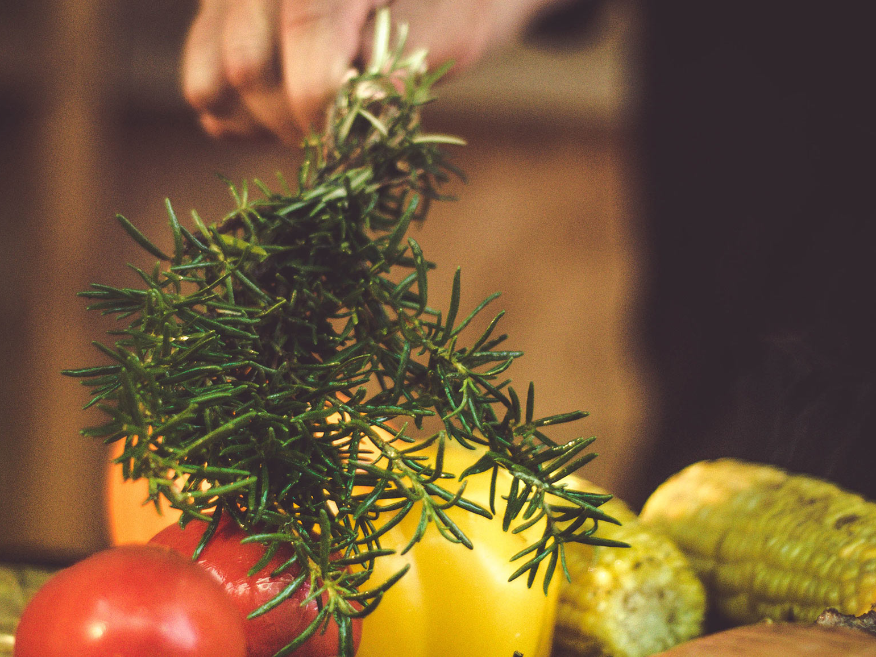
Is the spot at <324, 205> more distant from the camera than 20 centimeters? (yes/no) Yes
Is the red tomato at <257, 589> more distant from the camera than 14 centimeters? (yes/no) Yes
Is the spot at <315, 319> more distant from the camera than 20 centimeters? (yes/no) Yes
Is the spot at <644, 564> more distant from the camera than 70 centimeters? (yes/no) No
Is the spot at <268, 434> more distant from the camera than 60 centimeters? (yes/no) No
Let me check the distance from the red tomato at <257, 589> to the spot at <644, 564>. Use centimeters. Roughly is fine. 17 centimeters
